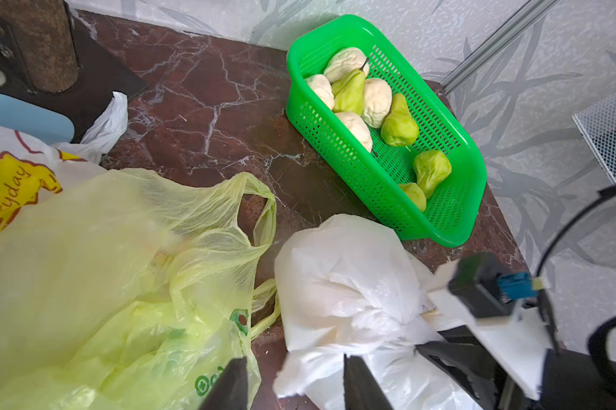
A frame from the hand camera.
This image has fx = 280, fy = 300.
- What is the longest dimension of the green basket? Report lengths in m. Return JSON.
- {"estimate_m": 0.376}
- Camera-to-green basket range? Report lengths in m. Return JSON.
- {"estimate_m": 0.388}
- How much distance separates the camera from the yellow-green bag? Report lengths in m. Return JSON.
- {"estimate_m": 0.220}
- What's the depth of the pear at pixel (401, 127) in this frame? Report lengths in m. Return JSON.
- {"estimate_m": 0.511}
